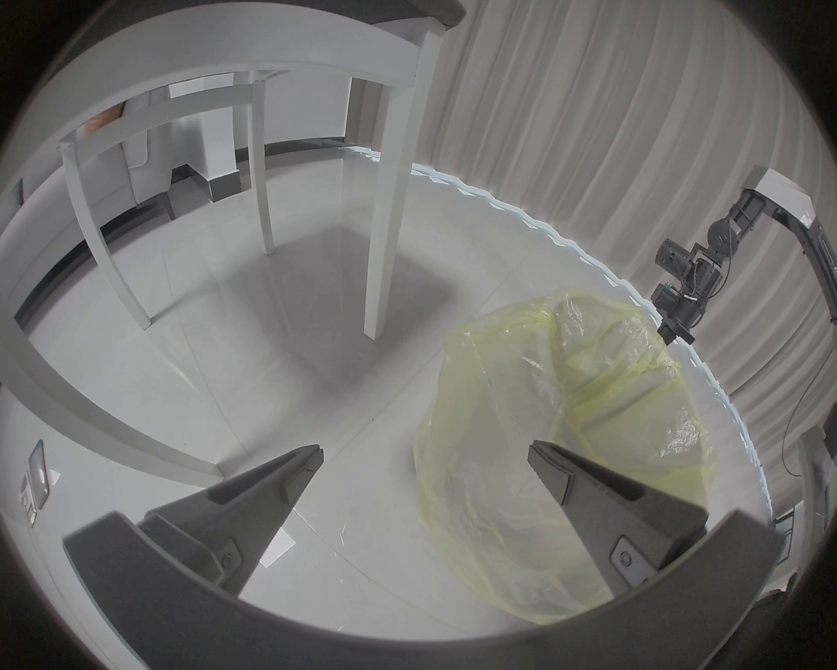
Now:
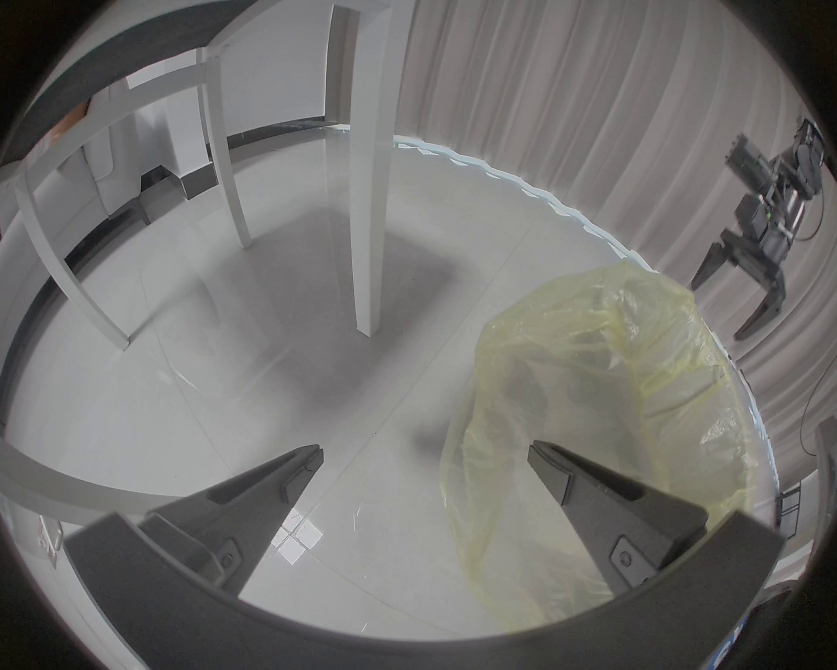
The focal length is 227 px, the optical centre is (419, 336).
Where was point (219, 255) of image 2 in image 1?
[243, 257]
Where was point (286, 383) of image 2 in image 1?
[298, 372]
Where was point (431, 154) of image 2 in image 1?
[441, 183]
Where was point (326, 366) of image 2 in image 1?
[334, 361]
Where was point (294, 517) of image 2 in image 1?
hidden
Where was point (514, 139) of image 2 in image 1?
[518, 172]
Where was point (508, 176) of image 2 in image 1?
[511, 207]
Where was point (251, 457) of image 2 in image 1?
[260, 432]
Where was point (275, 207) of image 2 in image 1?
[296, 220]
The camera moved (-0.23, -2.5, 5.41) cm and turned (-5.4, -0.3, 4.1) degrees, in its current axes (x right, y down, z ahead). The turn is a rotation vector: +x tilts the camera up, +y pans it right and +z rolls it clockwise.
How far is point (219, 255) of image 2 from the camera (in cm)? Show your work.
In image 1: (243, 257)
Lens distortion: too large to triangulate
Depth ≈ 38.3 cm
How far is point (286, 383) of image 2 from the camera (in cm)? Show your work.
In image 1: (298, 372)
Lens distortion: too large to triangulate
Depth ≈ 27.8 cm
